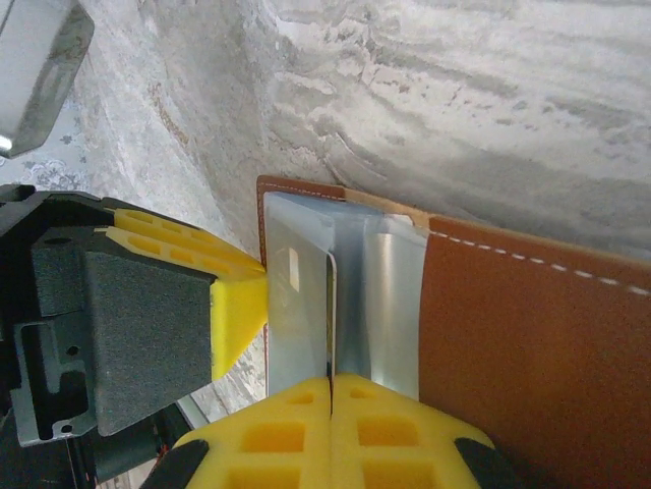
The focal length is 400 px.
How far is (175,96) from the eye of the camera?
8.66 inches

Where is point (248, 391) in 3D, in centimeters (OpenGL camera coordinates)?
(-4.1, -7.8, -21.0)

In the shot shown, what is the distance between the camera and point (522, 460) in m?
0.066

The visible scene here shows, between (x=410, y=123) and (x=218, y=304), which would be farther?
(x=218, y=304)

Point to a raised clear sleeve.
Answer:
(385, 294)

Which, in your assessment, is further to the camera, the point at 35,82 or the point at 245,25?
the point at 245,25

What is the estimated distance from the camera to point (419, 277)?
82 mm

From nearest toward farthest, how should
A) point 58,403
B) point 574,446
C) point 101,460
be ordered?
1. point 574,446
2. point 58,403
3. point 101,460

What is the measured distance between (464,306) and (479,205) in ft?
0.084

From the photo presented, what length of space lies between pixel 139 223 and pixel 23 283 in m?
0.045

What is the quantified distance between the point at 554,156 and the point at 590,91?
12 mm

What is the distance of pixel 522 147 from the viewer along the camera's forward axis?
77 mm

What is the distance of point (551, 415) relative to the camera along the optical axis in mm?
61

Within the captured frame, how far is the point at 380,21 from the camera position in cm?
9.9

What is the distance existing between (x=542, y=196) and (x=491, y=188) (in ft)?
0.035

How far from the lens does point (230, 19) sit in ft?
0.517

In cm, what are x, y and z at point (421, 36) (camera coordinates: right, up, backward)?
(2.2, 4.8, -9.1)

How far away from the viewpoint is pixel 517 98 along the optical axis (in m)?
0.076
